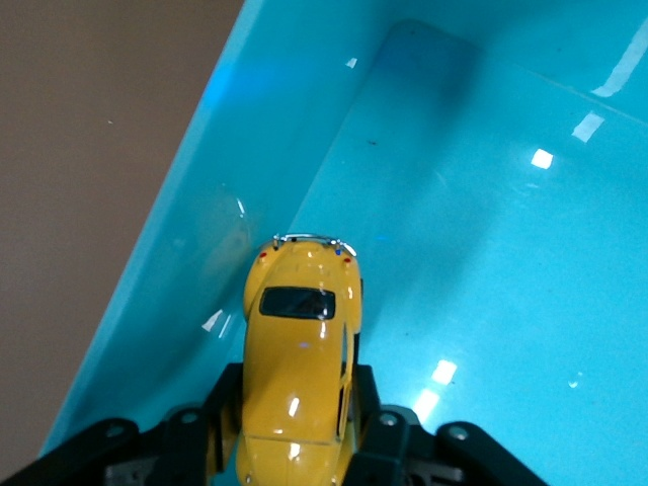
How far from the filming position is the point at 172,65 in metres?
0.195

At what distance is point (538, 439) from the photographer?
176mm

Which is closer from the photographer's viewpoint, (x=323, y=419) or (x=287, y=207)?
(x=323, y=419)

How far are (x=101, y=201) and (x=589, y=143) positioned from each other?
0.776 feet

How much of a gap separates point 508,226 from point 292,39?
124mm

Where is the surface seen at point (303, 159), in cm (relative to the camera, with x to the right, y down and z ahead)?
(-1.0, -3.5, 16.3)

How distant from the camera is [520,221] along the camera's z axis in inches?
6.82

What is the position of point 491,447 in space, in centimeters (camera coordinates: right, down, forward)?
(4.3, 5.3, 10.2)

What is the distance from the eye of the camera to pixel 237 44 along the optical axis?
8.6 centimetres

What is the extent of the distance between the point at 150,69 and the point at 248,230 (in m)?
0.114

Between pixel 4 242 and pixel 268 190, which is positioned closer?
pixel 268 190

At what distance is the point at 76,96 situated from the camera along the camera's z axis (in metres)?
0.204

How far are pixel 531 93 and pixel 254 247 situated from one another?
0.138 m

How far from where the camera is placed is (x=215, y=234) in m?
0.124

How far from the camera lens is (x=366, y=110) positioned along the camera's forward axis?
7.13 inches

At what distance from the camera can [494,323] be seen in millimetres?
177

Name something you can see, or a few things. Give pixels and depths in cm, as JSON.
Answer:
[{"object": "car", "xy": [302, 349], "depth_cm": 13.6}, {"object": "bin wall", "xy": [203, 212], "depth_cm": 10.9}]
